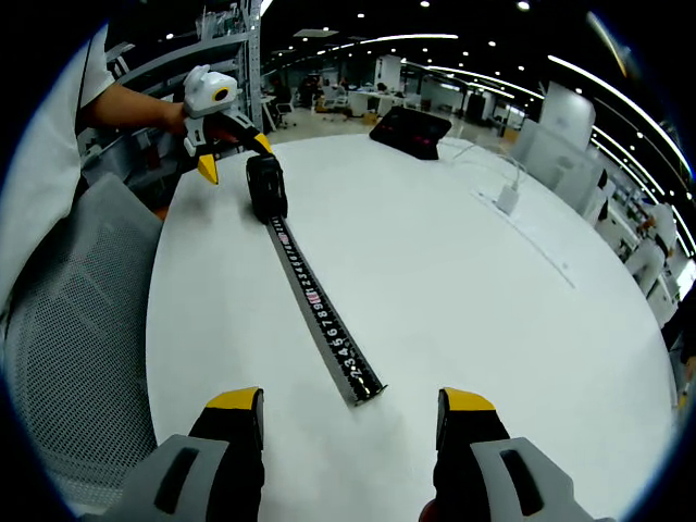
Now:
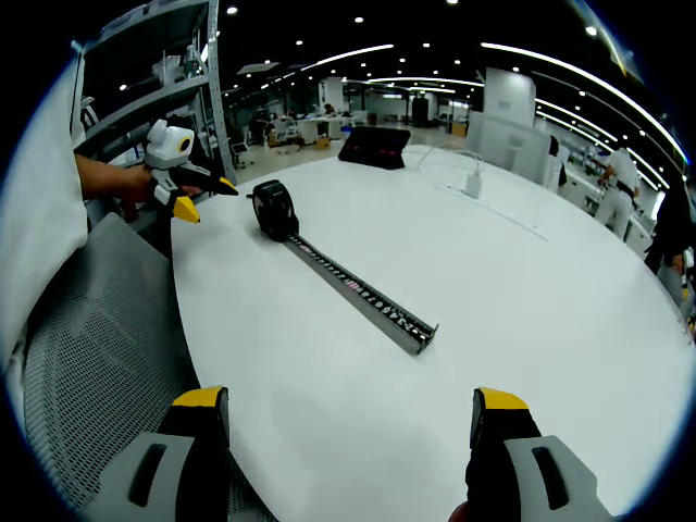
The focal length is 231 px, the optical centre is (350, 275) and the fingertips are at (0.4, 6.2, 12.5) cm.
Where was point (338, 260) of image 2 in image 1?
[313, 259]
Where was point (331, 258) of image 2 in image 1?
[305, 256]
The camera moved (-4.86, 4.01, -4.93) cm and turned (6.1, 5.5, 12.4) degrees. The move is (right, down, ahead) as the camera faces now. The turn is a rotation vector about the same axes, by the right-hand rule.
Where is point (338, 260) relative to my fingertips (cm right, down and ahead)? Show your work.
Same point in image 1: (313, 259)
Lens distortion: small
With the camera's turn undone = (313, 259) rotated by (-6.1, -5.5, -12.4) degrees = (290, 294)
Parallax in x = 290 - 338 = -48 px
Pixels from centre = 290 - 350 = -60 px
Depth = (focal length × move right - pixels from centre × move ahead) / parallax = (231 × (-4.86) - (-60) × (-4.93)) / (-48) = (-1122.66 - 295.8) / (-48) = -1418.46 / (-48) = 29.6 cm
Right of the camera = (x - centre x) × depth / focal length = (338 - 350) × 29.6 / 231 = -1.5 cm
Down from the camera = (y - centre y) × depth / focal length = (260 - 275) × 29.6 / 231 = -1.9 cm
From the fingertips = (right, down, depth) - fingertips = (-1.5, -1.9, 29.6) - (0.4, 6.2, 12.5) = (-1.9, -8.1, 17.1) cm
If I closed now, would that point be between the fingertips? no
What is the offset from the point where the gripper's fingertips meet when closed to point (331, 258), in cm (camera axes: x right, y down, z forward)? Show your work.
Same point in image 1: (305, 256)
Lens distortion: small
With the camera's turn undone = (305, 256) rotated by (-6.1, -5.5, -12.4) degrees = (281, 293)
Parallax in x = 281 - 331 = -50 px
Pixels from centre = 281 - 350 = -69 px
Depth = (focal length × move right - pixels from centre × move ahead) / parallax = (231 × (-4.86) - (-69) × (-4.93)) / (-50) = (-1122.66 - 340.17) / (-50) = -1462.83 / (-50) = 29.3 cm
Right of the camera = (x - centre x) × depth / focal length = (331 - 350) × 29.3 / 231 = -2.4 cm
Down from the camera = (y - centre y) × depth / focal length = (258 - 275) × 29.3 / 231 = -2.2 cm
From the fingertips = (right, down, depth) - fingertips = (-2.4, -2.2, 29.3) - (0.4, 6.2, 12.5) = (-2.8, -8.4, 16.8) cm
If I closed now, would that point be between the fingertips? no
